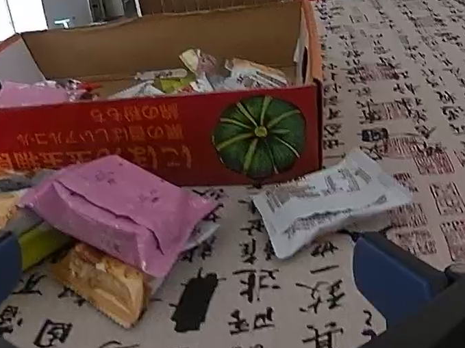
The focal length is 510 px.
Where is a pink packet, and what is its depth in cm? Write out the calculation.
Location: (128, 213)
Opposite edges: (54, 174), (186, 240)
Apparent size = sqrt((186 - 54)^2 + (240 - 174)^2) = 148 px
Physical size: about 8.0 cm
Distance = focal length * physical size / apparent size = 510 * 8.0 / 148 = 27.6 cm
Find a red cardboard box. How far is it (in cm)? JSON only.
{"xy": [216, 136], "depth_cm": 31.5}
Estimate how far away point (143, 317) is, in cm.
23.6
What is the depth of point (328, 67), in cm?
50.2
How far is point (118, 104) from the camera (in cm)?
31.6
